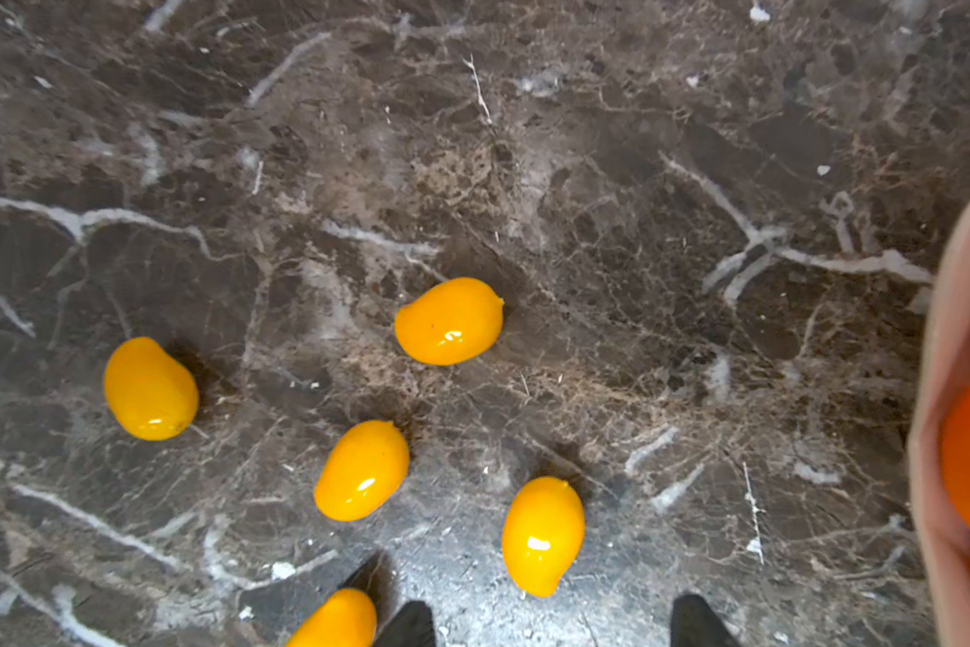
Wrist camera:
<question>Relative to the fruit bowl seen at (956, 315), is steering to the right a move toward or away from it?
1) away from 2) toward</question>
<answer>2</answer>
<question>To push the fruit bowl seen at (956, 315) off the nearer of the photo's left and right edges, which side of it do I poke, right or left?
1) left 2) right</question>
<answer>1</answer>
